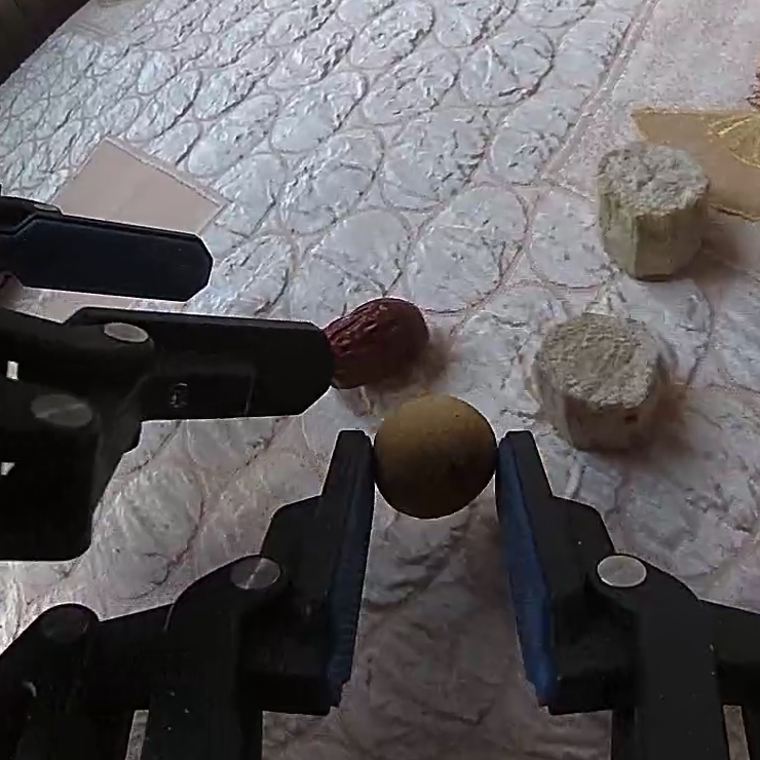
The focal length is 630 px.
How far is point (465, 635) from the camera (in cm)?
12.3
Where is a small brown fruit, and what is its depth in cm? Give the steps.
Location: (379, 339)
Edges: (370, 301), (385, 381)
Apparent span = √((385 - 370)² + (381 - 301)²) = 81 px
Physical span ≈ 2.0 cm
Distance = focal length × physical span / apparent span = 630 × 2.0 / 81 = 15.6 cm
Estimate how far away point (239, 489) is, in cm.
15.4
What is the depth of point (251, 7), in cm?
28.8
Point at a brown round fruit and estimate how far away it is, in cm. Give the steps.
Location: (437, 445)
Edges: (434, 395), (434, 517)
Apparent span = 517 - 395 = 122 px
Physical span ≈ 2.3 cm
Distance = focal length × physical span / apparent span = 630 × 2.3 / 122 = 11.9 cm
